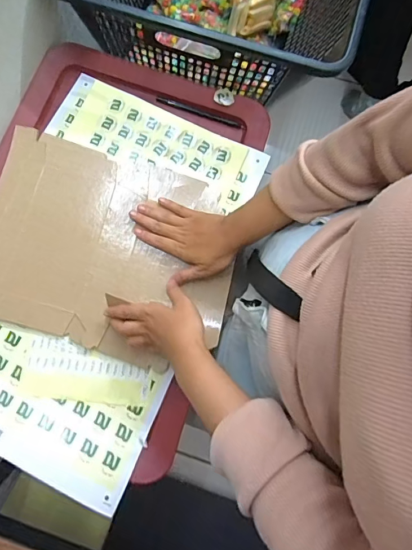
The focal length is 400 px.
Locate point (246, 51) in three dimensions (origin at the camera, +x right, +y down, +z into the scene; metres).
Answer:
(0.052, -0.280, 0.450)

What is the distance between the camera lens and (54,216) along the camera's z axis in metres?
0.554

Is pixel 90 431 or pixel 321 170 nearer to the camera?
pixel 321 170

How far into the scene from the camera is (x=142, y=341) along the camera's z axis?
19.91 inches

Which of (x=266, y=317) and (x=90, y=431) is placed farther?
(x=90, y=431)

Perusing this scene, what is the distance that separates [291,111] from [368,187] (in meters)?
0.911

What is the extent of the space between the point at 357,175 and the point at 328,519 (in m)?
0.262

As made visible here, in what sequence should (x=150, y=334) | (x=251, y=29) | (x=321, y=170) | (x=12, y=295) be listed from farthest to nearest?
1. (x=251, y=29)
2. (x=12, y=295)
3. (x=150, y=334)
4. (x=321, y=170)

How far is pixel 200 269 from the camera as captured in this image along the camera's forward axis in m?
0.533

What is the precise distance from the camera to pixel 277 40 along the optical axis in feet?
2.449

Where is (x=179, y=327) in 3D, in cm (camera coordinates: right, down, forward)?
(-3.0, 4.7, 46.9)

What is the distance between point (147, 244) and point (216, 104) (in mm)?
238

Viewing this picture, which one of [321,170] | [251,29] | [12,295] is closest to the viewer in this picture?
[321,170]

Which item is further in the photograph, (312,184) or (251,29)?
(251,29)

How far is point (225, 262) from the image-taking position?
52.3 cm

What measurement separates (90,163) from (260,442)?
398 millimetres

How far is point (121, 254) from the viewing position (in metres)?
0.560

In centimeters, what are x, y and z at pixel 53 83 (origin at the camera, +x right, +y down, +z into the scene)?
(-23.6, -29.2, 54.7)

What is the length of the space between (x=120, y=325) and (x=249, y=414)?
196 millimetres

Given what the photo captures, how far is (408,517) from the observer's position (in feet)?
0.763

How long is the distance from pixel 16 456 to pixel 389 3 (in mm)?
1212

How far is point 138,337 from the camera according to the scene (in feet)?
1.671

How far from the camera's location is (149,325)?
1.601 feet
